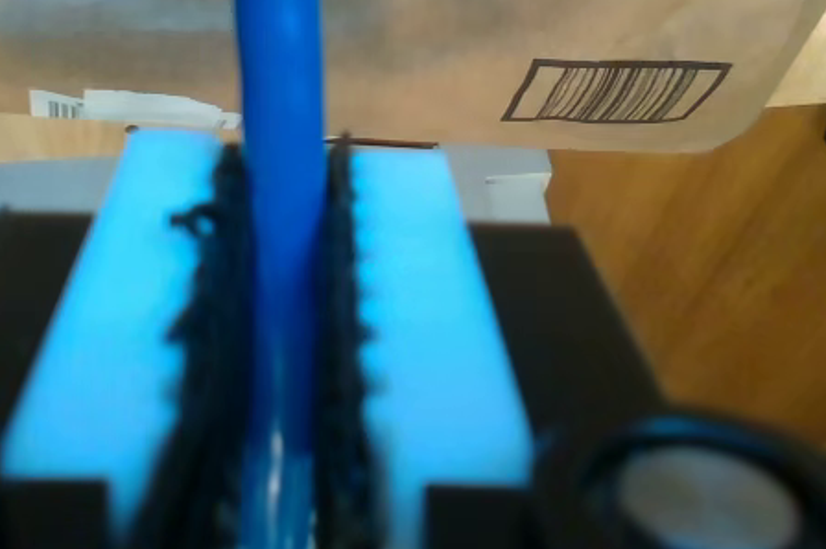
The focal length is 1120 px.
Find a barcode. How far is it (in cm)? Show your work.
Position in the image: (614, 89)
Opposite edges: (517, 91), (712, 93)
Size in pixels = √((712 - 517)² + (93 - 91)²) = 195 px
True size ≈ 7.1 cm
Depth = focal length · true size / size in pixels = 1120 · 7.1 / 195 = 40.8 cm
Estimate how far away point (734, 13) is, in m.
0.38
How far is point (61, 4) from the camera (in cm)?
34.6
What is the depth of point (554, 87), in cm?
39.1
